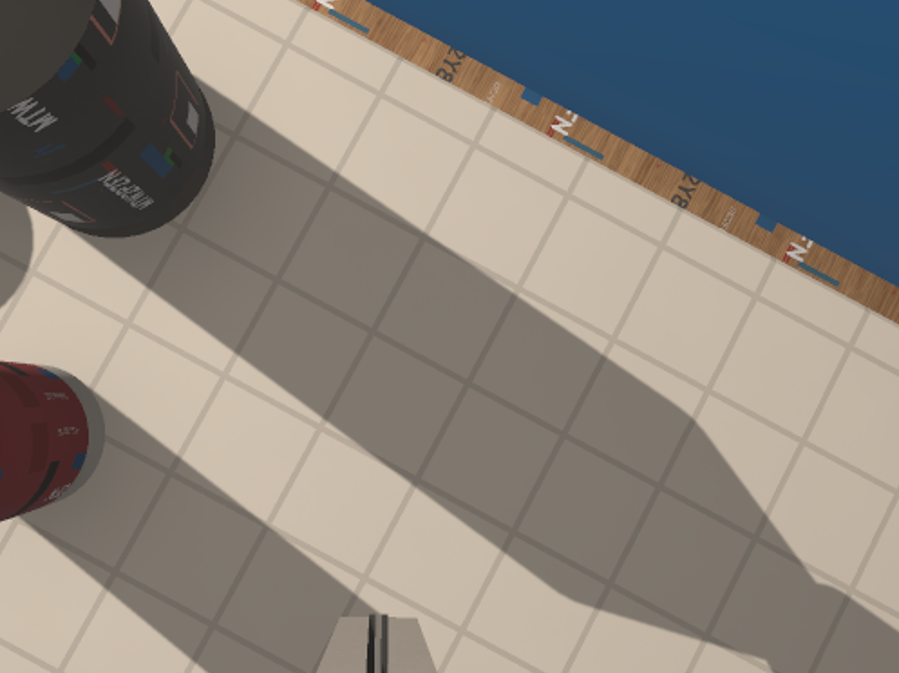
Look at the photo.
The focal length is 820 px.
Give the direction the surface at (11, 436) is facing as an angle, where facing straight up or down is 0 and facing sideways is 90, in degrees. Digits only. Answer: 90
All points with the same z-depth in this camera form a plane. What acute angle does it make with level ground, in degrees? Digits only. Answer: 6
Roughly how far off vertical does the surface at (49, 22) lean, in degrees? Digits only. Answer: 0
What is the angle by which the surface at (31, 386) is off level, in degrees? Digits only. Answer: 90
